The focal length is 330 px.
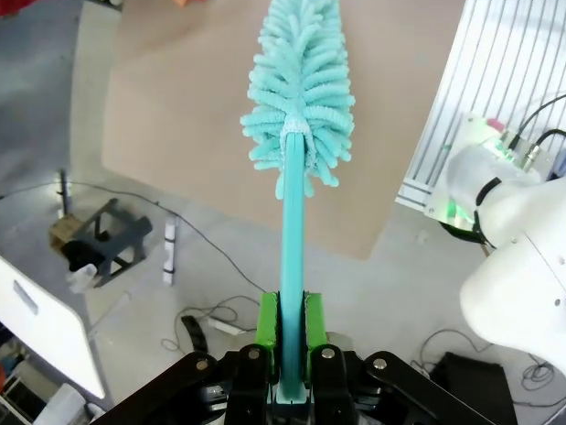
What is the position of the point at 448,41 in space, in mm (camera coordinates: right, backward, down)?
(252, -419, -263)

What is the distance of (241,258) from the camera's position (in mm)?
1756

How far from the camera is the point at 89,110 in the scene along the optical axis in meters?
1.639

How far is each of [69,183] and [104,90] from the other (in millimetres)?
727

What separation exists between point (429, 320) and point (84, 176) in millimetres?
2205

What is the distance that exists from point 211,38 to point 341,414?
0.568 metres

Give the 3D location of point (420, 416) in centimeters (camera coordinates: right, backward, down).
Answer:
(4.0, -7.9, 6.0)

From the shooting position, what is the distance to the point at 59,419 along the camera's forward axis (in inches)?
117.52

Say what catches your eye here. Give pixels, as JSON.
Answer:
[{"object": "teal fluffy duster", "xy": [298, 85]}]

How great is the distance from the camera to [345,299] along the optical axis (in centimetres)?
168.9

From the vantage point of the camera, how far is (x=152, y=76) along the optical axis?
0.555 metres

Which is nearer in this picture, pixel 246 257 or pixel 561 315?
pixel 561 315

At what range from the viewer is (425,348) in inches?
66.34

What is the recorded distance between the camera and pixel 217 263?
1813mm

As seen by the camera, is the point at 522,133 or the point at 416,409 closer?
the point at 416,409

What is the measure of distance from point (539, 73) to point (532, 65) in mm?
24

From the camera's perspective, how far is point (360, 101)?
0.493 m
